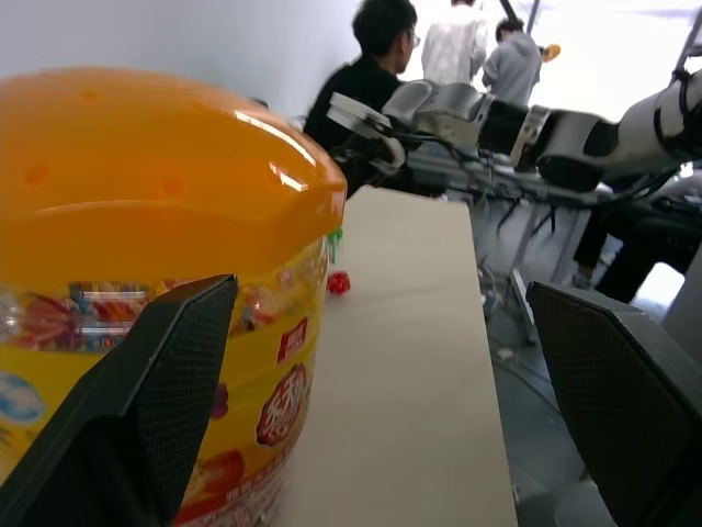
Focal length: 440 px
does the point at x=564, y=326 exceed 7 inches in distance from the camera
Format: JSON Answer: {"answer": false}
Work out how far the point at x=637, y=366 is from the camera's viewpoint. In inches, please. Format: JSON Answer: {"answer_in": 2.6}
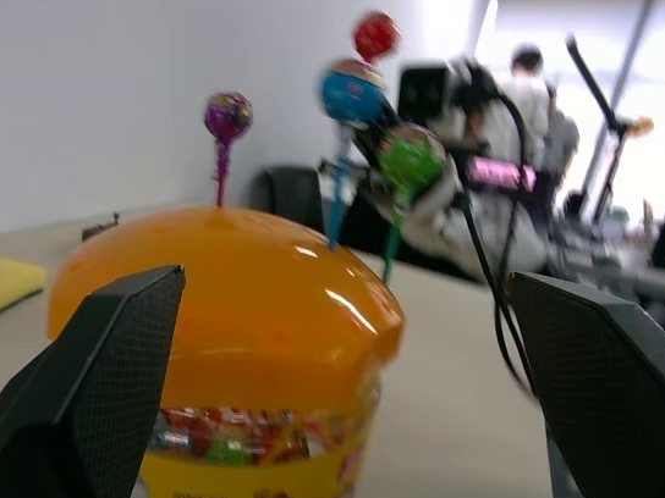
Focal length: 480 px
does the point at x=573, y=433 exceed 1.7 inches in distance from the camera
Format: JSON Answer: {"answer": true}
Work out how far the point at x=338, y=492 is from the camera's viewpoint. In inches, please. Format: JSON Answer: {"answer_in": 7.7}
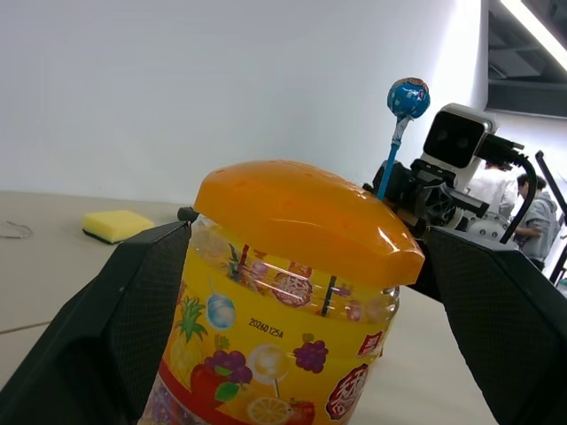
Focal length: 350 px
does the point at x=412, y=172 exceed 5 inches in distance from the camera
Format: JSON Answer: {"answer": true}
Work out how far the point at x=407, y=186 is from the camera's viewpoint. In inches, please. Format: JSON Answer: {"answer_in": 10.2}
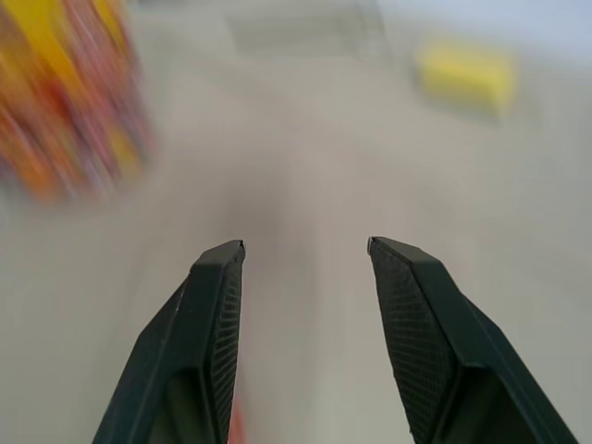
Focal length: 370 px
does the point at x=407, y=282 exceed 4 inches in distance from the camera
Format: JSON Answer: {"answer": false}
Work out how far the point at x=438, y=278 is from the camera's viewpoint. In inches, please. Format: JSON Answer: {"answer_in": 2.8}
